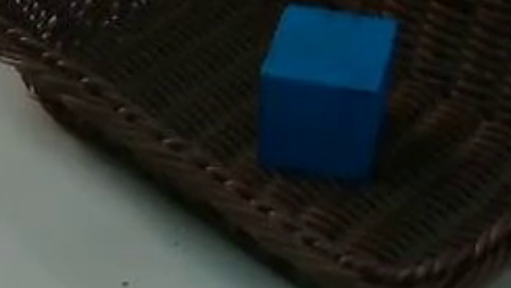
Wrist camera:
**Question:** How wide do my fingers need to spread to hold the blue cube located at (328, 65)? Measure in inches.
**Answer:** 2.0

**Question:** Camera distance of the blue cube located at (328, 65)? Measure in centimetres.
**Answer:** 52.1

